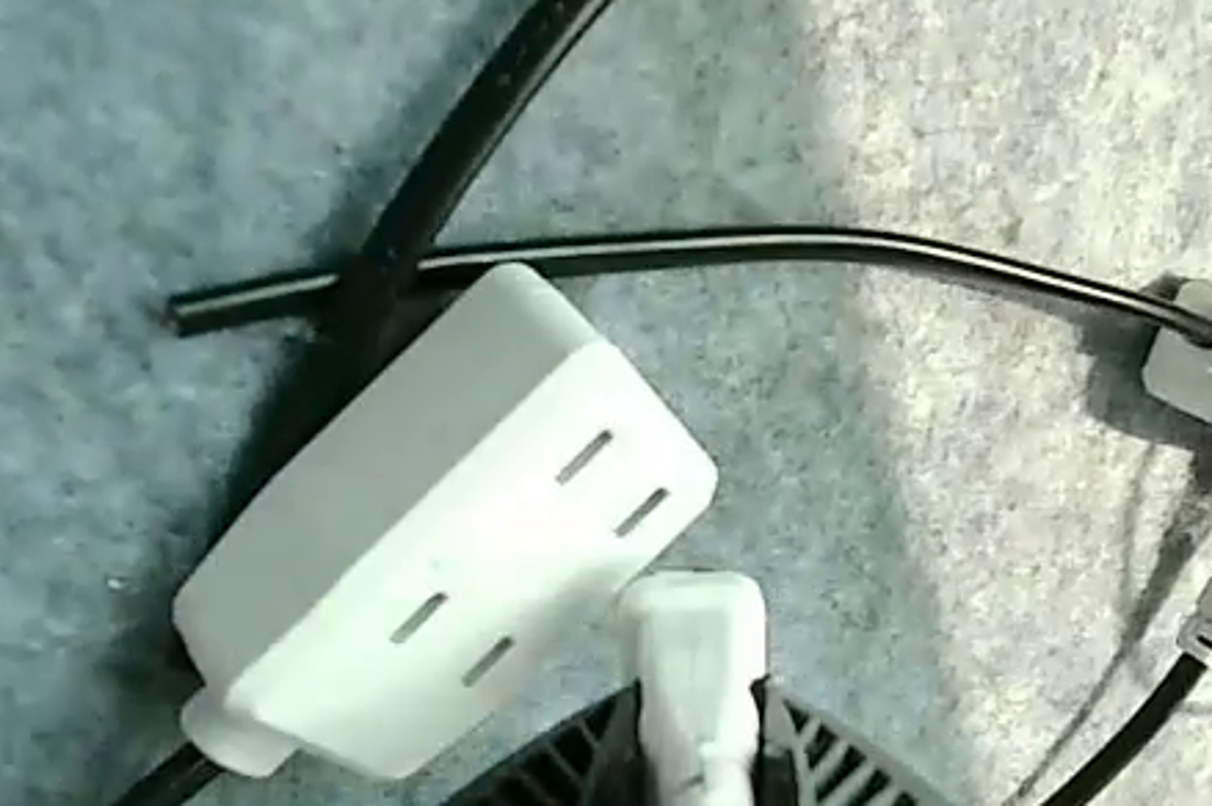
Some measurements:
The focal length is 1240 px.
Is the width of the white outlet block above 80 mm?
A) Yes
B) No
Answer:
B
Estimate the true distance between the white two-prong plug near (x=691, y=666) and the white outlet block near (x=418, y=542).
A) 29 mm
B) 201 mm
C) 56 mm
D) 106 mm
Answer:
A
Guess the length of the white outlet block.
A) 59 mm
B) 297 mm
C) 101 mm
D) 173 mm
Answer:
A
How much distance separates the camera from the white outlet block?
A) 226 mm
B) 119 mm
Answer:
B
